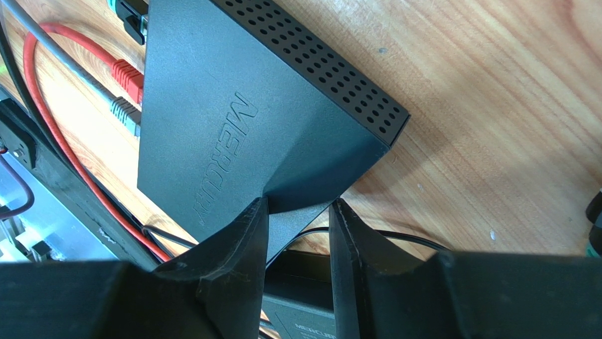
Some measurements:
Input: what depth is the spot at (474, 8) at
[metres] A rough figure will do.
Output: 0.09 metres
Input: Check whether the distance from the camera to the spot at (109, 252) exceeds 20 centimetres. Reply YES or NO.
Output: YES
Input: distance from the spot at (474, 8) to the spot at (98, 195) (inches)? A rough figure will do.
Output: 14 inches
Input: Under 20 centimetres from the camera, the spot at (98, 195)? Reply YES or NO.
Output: NO
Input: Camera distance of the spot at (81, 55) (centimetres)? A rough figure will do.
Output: 21 centimetres
